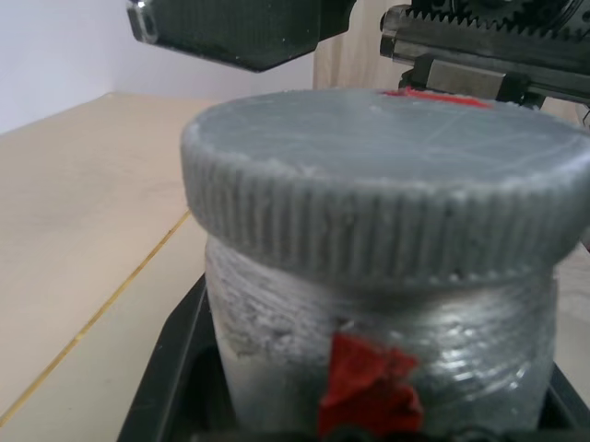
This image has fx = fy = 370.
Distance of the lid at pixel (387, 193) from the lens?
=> 2.1 inches
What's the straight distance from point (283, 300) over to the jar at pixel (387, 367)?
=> 0.8 inches
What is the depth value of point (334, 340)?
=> 2.4 inches
